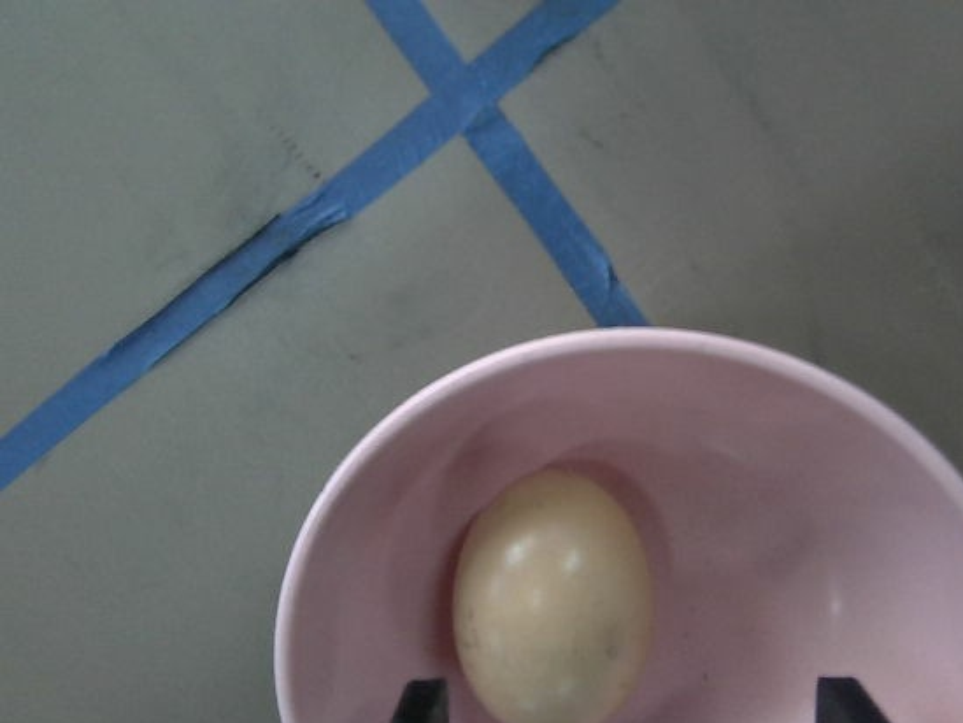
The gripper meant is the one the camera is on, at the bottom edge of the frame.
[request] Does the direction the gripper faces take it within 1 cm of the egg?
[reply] No.
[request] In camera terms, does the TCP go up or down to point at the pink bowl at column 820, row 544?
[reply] Up.
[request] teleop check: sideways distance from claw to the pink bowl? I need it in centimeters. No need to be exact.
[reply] Right by 4 cm.
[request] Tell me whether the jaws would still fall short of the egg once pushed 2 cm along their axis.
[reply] No.
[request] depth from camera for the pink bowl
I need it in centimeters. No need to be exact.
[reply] 17 cm.
